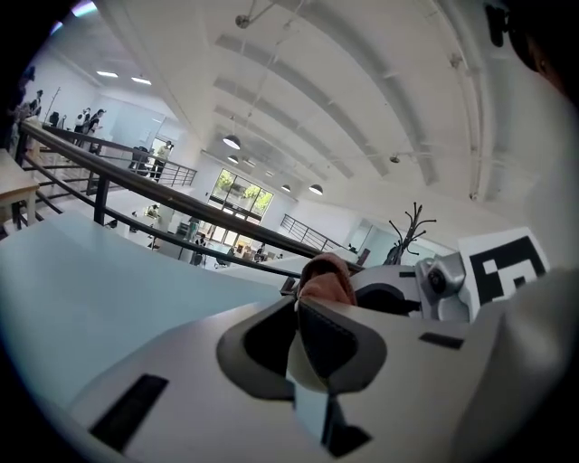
1. Find the depth of point 398,137. Answer in feet.
6.7 ft.
2. Which is closest to the camera between point 245,299 and point 289,131?
Point 245,299.
3. Please tell me the depth of point 347,189 as seen from the camera. Answer in feet.
16.3 ft.
4. How far away does point 332,166 sit from the point where this was shot in feet?
15.4 ft.
5. depth check: point 236,173 vs point 392,258, which is farther
Point 236,173.
6. So how far is point 398,137 from point 332,166 in feet?
9.1 ft.
